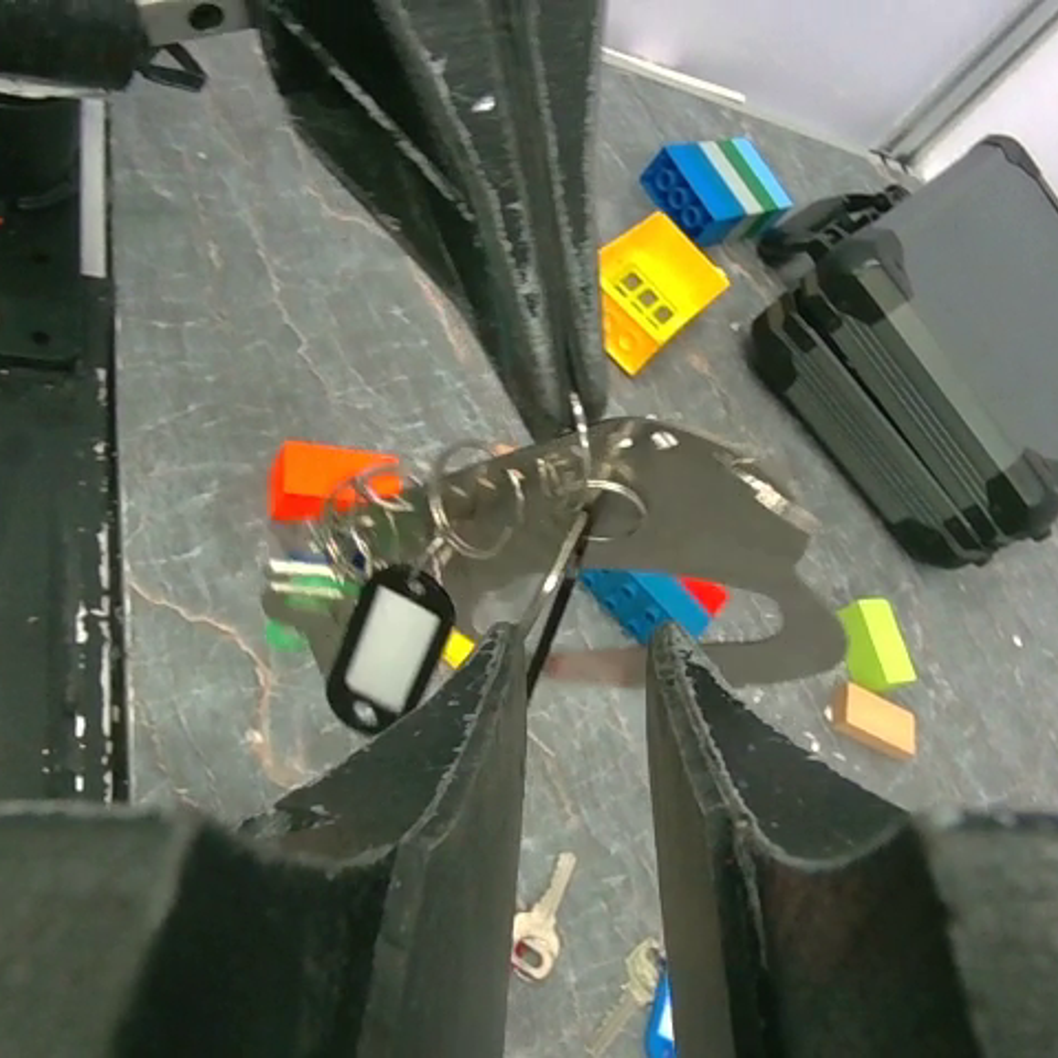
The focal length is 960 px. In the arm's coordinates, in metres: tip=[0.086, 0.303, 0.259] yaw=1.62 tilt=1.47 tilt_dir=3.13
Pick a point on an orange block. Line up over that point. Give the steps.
Orange block: pixel (865, 715)
Where the gripper would land: (235, 907)
Gap right in the image ≈ 0.308 m
Gap up in the image ≈ 0.126 m
Image right, in the arm's axes = (cos(yaw), sin(yaw)) = (cos(1.62), sin(1.62)) = (-0.049, 0.999)
Image up, in the arm's axes = (-sin(yaw), cos(yaw)) = (-0.999, -0.049)
Move = gap right · image right + gap up · image up = 0.308 · (-0.049, 0.999) + 0.126 · (-0.999, -0.049) = (-0.141, 0.302) m
New position = tip + move = (0.086, 0.303) + (-0.141, 0.302) = (-0.055, 0.605) m
Distance to move = √((-0.141)² + 0.302²) = 0.333 m
Lined up already (within 0.02 m)? 0.333 ≥ 0.02, so no
